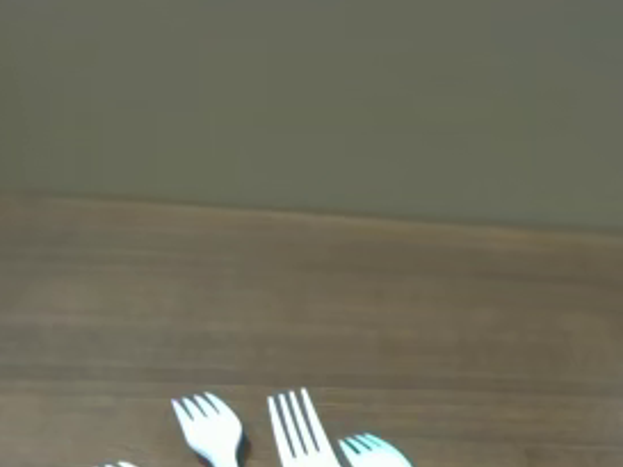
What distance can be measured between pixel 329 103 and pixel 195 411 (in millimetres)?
302

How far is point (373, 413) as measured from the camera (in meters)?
0.387

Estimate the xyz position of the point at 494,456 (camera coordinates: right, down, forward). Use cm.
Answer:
(9.2, 11.2, 35.8)

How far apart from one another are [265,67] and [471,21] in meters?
0.159

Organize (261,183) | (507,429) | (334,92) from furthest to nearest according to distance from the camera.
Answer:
(261,183) > (334,92) > (507,429)

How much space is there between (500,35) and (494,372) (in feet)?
0.881

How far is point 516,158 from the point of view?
0.599m

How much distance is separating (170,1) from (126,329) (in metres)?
0.262

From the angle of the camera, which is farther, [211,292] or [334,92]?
[334,92]

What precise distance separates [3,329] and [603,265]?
423 mm

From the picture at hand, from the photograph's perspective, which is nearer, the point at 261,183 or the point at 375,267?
the point at 375,267

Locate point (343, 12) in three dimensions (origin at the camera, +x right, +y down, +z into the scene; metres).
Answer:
(0.025, -0.163, 0.568)

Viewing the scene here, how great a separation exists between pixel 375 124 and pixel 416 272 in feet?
0.435

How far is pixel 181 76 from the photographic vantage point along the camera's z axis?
601 mm

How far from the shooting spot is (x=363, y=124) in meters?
0.601

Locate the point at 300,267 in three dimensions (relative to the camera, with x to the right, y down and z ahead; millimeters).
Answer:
(-8, 26, 540)

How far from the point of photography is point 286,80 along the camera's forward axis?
0.594 m

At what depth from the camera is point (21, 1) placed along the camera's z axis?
59.0 cm

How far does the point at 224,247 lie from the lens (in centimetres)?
56.4

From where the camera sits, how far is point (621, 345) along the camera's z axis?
455mm

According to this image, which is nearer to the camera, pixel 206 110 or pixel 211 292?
pixel 211 292

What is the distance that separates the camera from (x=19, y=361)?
0.423 metres

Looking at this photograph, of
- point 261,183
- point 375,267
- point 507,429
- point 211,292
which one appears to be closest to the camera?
point 507,429
